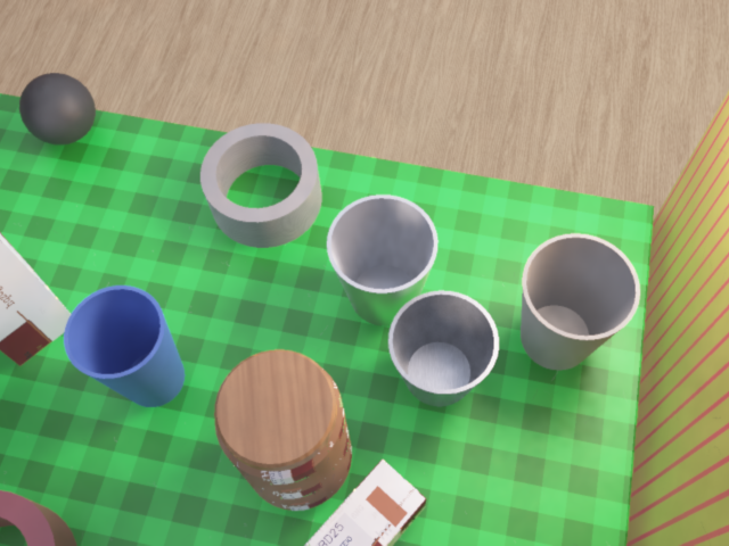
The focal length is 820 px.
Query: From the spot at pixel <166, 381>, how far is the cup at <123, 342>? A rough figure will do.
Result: 6 cm.
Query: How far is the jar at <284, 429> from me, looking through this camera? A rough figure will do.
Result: 52 cm.
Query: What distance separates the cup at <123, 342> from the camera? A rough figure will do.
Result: 67 cm.
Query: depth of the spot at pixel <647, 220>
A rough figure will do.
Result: 74 cm.
